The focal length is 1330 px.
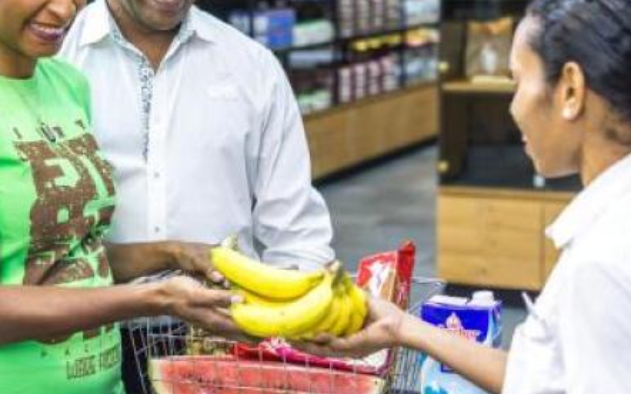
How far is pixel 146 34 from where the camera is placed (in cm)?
257

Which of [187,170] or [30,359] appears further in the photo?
[187,170]

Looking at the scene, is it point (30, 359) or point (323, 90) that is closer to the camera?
point (30, 359)

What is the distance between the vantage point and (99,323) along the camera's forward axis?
6.31 feet

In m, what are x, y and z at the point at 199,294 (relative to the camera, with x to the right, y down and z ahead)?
(-0.16, 0.14, 1.87)

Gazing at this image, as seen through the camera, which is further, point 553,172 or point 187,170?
point 187,170

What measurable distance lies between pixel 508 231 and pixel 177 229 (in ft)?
13.3

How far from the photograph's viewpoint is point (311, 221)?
261 centimetres

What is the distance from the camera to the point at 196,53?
8.43ft

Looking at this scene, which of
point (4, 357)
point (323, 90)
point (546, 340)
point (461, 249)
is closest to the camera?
point (546, 340)

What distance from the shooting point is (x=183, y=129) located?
8.23ft

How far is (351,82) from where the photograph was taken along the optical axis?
33.6 feet

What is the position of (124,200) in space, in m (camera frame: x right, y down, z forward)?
(-0.36, 0.01, 2.49)

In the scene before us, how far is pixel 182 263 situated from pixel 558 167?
34.3 inches

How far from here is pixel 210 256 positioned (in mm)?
2194

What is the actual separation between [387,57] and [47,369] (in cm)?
898

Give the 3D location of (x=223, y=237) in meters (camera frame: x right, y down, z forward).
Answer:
(-0.18, 0.08, 2.55)

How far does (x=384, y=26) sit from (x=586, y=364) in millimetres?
9546

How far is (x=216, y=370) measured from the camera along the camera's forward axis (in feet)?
6.67

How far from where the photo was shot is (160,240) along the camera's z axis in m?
2.45

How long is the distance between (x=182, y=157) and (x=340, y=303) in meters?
0.78

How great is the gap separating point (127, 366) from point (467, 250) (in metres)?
4.26

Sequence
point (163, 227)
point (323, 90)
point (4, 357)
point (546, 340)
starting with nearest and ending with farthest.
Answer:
point (546, 340) < point (4, 357) < point (163, 227) < point (323, 90)
